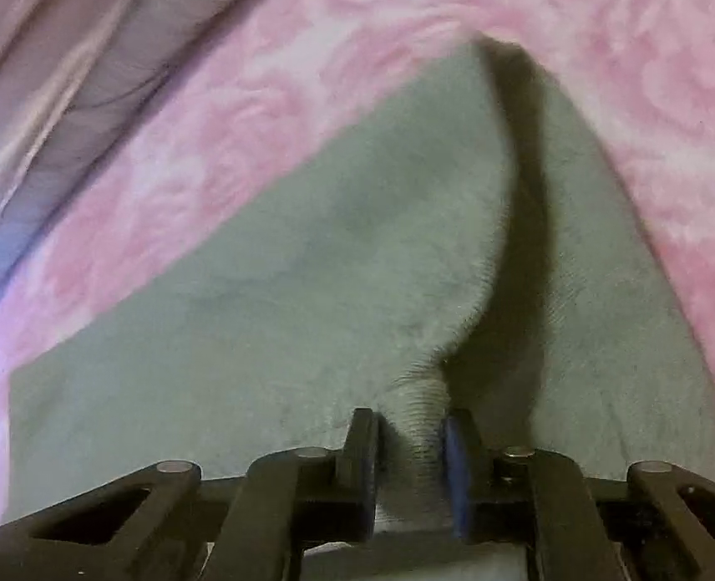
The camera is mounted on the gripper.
Q: The spot at (119,517) — depth?
A: 5.0 cm
B: 7.6 cm
A: B
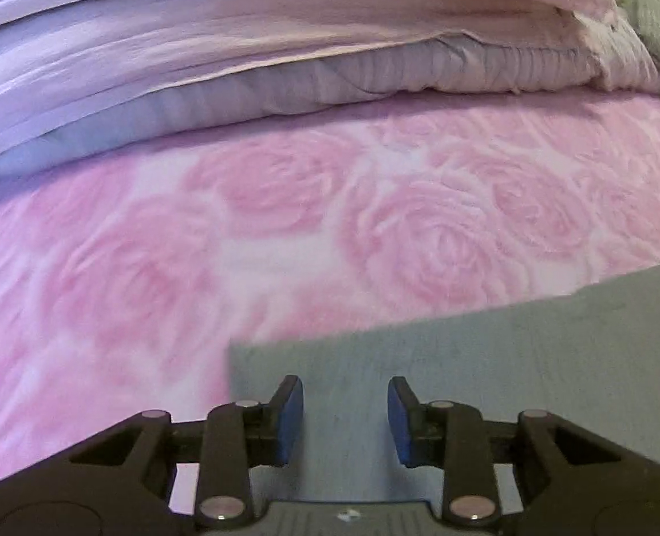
Q: The spot at (608,424) — depth?
A: 16.6 cm
B: 33.8 cm
A: A
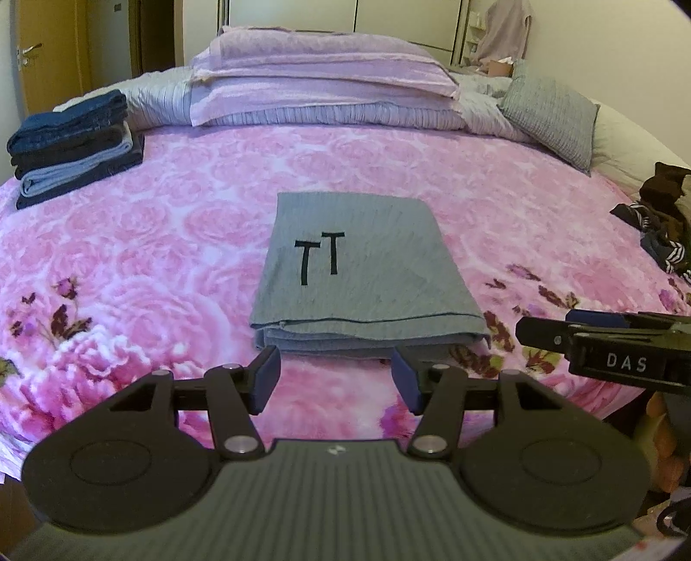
Q: The spot at (429,271) — depth?
A: 34.2 cm
B: 11.3 cm
C: 19.7 cm
D: 59.5 cm
A: A
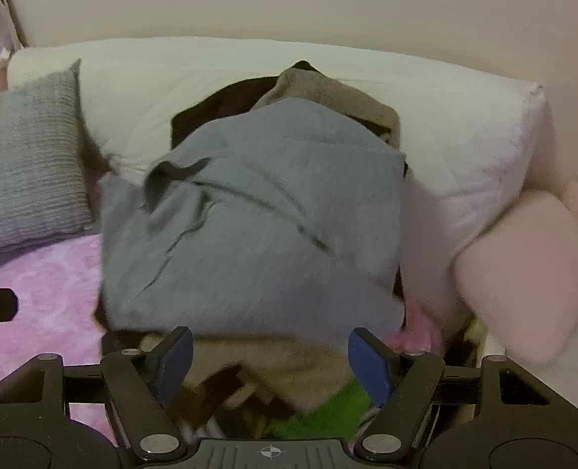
Q: The spot at (147,104) — depth?
A: 61.4 cm
B: 260.7 cm
C: 126.5 cm
A: A
